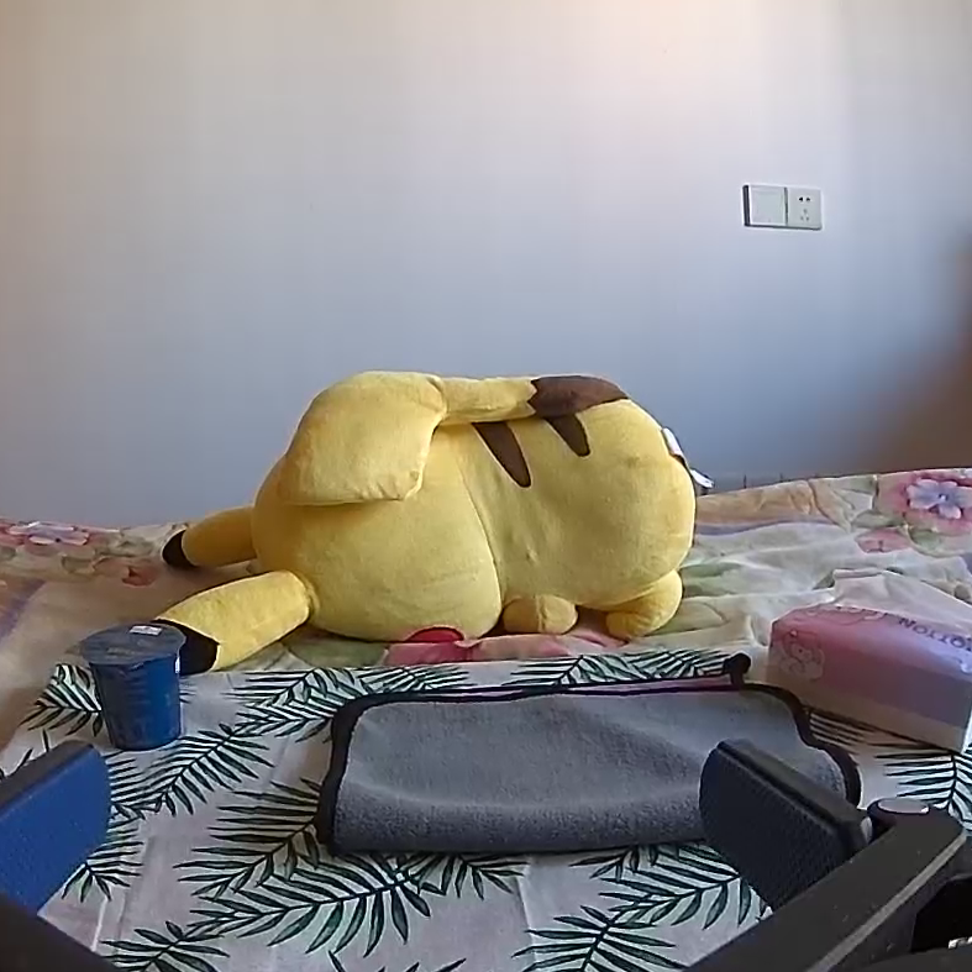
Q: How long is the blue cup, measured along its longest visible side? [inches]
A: 3.1
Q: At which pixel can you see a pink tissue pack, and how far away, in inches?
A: column 886, row 670, 20.6 inches
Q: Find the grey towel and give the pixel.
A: column 552, row 768
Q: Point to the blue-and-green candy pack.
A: Not found
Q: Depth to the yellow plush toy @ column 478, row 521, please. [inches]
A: 29.7
